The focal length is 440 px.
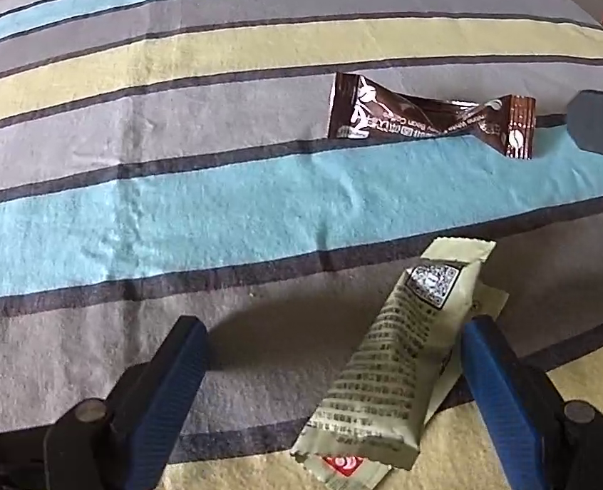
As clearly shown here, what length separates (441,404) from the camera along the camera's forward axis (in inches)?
4.48

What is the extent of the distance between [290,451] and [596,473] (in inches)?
3.01

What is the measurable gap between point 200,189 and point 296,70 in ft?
0.27

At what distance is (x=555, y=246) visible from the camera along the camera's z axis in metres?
0.14

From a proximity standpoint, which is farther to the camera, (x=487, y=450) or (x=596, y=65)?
(x=596, y=65)

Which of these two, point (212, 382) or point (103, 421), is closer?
point (103, 421)

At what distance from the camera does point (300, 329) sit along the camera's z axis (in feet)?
0.42

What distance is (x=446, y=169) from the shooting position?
0.16 metres

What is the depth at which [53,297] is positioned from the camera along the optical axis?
0.428ft

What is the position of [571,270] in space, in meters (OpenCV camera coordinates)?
(0.097, 0.011, 0.136)

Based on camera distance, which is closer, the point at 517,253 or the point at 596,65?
the point at 517,253

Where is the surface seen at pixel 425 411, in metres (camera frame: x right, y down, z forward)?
(0.030, 0.042, 0.102)

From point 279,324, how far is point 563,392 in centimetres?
9.1

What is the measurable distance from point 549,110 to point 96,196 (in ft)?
0.69

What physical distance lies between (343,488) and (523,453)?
5.1 centimetres

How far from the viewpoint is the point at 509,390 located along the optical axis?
0.08 m

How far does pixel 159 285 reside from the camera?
0.13 meters

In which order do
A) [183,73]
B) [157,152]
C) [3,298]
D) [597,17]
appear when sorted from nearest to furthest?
[3,298] < [157,152] < [183,73] < [597,17]

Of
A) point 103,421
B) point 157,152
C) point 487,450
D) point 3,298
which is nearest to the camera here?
point 103,421

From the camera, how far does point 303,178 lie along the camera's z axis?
0.521 feet

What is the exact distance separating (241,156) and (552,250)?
0.12 metres

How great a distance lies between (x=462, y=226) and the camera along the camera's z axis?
0.15m

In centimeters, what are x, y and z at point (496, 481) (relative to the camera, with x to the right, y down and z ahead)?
(5.2, 6.7, 10.1)
